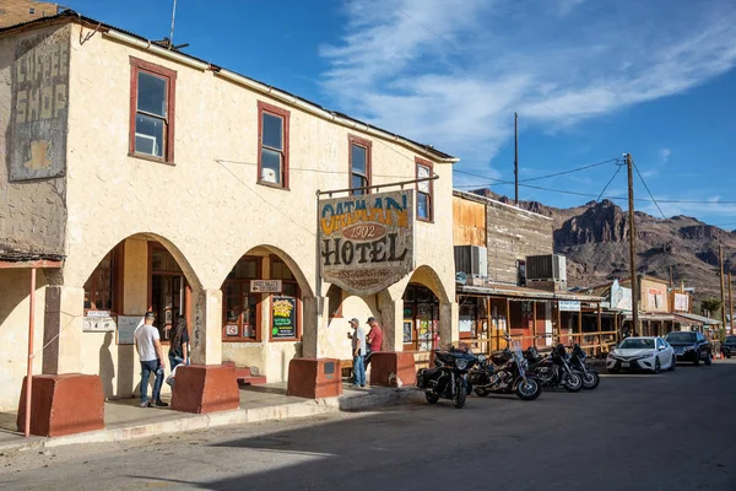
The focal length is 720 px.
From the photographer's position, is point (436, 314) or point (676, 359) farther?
point (676, 359)

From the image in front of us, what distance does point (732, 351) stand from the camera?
46094 millimetres

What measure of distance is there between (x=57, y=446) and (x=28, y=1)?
42.1 ft

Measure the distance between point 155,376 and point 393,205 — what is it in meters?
5.97

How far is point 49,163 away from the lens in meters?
11.6

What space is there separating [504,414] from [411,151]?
8757 mm

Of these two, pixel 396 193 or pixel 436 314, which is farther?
pixel 436 314

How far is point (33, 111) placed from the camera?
471 inches

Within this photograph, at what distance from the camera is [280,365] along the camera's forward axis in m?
18.0

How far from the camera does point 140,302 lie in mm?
14648

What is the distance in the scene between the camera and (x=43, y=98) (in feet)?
38.9

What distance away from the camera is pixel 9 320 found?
501 inches

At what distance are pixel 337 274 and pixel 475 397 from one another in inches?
190

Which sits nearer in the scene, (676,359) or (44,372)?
(44,372)

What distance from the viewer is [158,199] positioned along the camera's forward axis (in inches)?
506

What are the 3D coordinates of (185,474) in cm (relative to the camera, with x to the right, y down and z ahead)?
(-208, 261, 821)

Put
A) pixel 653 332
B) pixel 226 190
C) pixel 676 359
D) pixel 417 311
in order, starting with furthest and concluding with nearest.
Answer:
pixel 653 332 → pixel 676 359 → pixel 417 311 → pixel 226 190

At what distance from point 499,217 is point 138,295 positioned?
754 inches

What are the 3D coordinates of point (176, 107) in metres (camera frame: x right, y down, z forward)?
(-3.56, -2.56, 13.31)

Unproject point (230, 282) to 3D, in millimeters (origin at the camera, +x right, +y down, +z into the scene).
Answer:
(-3382, 917, 17609)

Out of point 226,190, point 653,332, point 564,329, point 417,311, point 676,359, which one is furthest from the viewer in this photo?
point 653,332

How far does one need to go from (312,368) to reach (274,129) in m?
5.26

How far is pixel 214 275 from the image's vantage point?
1391cm
